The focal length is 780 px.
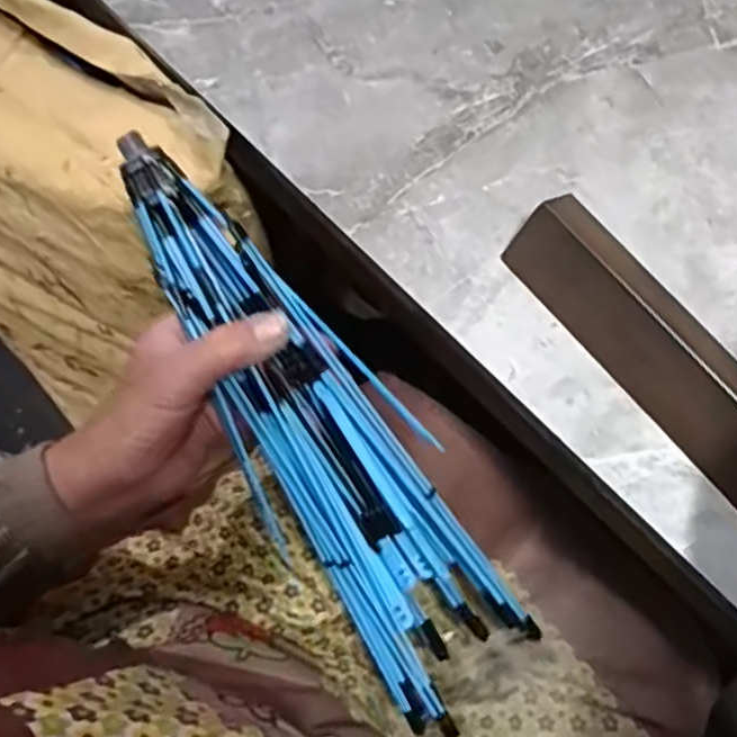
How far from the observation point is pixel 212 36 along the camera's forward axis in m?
0.44

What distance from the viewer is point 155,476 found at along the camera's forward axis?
1.337 ft

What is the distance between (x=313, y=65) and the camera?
1.420ft

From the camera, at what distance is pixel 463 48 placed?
1.401 ft

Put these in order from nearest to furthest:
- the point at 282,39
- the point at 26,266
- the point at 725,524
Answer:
the point at 725,524
the point at 282,39
the point at 26,266

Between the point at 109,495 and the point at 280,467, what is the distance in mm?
90

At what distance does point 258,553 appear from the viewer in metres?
0.51

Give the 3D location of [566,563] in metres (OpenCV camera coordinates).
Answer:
(0.135, 0.132, 0.524)

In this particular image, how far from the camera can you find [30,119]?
514 millimetres

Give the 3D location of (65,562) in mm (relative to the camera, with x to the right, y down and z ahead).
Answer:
(-157, 100, 406)

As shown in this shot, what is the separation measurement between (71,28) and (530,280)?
32.3 centimetres

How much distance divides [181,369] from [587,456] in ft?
0.66

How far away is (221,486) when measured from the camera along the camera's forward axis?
1.868 feet

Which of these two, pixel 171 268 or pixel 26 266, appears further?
pixel 26 266

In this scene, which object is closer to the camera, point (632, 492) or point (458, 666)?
point (632, 492)

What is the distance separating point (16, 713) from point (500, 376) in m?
0.24

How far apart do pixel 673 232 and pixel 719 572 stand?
16.7 cm

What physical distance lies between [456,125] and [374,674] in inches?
14.14

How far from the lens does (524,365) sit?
379mm

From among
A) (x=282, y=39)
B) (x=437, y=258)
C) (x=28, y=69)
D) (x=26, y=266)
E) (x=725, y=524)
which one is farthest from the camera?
(x=26, y=266)

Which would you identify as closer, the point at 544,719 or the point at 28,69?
the point at 544,719

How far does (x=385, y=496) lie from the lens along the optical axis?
1.483 ft

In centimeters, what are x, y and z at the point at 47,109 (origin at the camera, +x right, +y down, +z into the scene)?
(-20.7, -16.7, 51.2)
